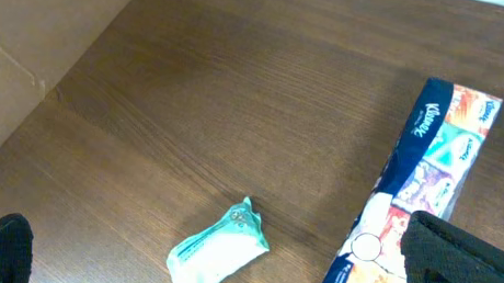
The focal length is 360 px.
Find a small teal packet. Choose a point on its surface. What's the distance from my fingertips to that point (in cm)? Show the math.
Where the fingertips would meet: pixel (226, 233), depth ~ 9.5 cm
Small teal packet: pixel (216, 250), depth ~ 36.7 cm
Ahead = object depth - fingertip depth = 36.7 - 9.5 = 27.2 cm
Right of the fingertips ~ -1.4 cm
Down from the fingertips ~ 11.4 cm
Straight-line distance = sqrt(ahead**2 + right**2 + down**2) = sqrt(27.2**2 + (-1.4)**2 + 11.4**2) = 29.5 cm
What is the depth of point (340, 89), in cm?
48.0
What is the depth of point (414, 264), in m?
0.08
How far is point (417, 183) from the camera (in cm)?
33.9
